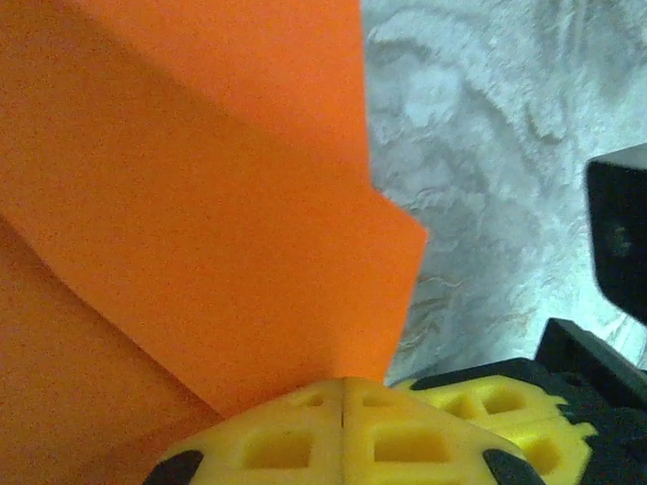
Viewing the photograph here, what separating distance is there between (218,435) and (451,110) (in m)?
0.096

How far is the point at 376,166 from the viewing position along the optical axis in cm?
10.3

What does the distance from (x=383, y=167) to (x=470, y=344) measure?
9.0 centimetres

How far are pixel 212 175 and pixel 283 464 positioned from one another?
48mm

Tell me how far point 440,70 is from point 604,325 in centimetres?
28.5

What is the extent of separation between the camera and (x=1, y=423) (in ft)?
0.207

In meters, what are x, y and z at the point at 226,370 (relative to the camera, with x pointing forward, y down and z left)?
(0.082, 0.023, 0.018)

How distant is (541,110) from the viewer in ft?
0.512

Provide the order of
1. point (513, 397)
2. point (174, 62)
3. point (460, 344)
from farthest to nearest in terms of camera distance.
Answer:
point (460, 344), point (513, 397), point (174, 62)

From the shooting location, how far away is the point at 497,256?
0.162 metres

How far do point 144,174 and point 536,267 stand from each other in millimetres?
176

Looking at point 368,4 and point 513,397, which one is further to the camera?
point 513,397

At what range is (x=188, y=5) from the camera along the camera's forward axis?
6.5 cm

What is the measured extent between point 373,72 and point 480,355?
4.81 inches

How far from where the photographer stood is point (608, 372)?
12.4cm

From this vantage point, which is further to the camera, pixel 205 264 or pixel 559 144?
pixel 559 144

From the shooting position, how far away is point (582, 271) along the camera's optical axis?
242mm

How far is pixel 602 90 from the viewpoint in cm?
19.6

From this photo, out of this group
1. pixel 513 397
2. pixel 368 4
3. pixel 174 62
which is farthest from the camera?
pixel 513 397

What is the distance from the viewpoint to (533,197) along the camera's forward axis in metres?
0.170

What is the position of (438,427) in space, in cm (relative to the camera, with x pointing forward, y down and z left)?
(7.0, 2.9, -1.8)

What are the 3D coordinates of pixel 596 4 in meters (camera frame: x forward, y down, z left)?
(0.167, -0.092, -0.105)

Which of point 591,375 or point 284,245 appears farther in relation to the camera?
point 591,375
